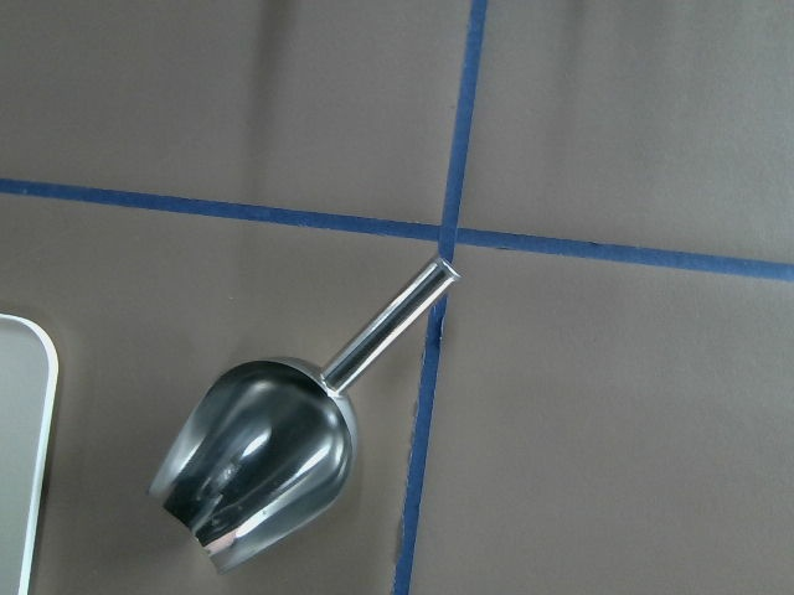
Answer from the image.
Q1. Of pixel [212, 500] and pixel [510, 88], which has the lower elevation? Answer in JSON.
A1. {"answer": "pixel [510, 88]"}

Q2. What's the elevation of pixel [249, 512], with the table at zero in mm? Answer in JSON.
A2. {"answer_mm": 29}

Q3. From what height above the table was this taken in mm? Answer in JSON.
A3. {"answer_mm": 359}

